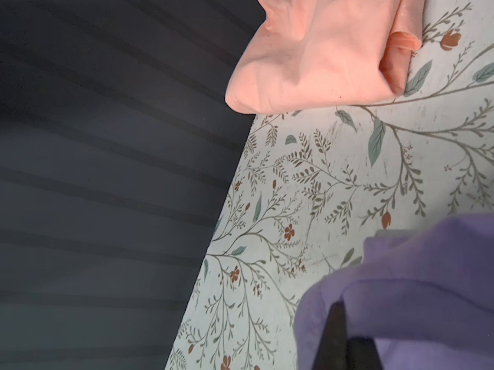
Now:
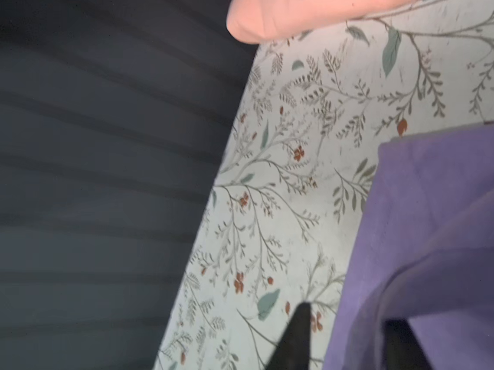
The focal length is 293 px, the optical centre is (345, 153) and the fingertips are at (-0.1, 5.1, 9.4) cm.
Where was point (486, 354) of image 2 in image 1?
out of view
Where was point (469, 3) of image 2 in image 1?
[445, 107]
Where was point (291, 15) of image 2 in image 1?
[284, 98]
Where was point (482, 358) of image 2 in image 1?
out of view
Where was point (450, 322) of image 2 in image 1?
out of view
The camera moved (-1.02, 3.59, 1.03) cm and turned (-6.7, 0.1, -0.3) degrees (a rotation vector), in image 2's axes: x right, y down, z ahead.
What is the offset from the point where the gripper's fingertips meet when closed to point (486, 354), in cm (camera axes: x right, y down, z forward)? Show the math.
Same point in image 1: out of view, so can't triangulate
Depth by eye ≈ 12.0 cm
Right of the camera ≈ 5.8 cm
Down from the camera ≈ 7.7 cm
From the fingertips = (right, down, depth) - fingertips = (5.8, 7.7, 12.0) - (-0.1, 5.1, 9.4) = (5.9, 2.6, 2.6) cm
If I closed now, would that point be between the fingertips? no
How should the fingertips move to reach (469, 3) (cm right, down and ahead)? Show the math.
Same point in image 1: (445, 107)
Lens distortion: small, but non-square pixels can throw off triangulation
Depth by eye ≈ 18.3 cm
Right of the camera ≈ 7.8 cm
Down from the camera ≈ -8.8 cm
From the fingertips = (right, down, depth) - fingertips = (7.8, -8.8, 18.3) - (-0.1, 5.1, 9.4) = (7.9, -13.9, 8.9) cm
If I closed now, would that point be between the fingertips? no
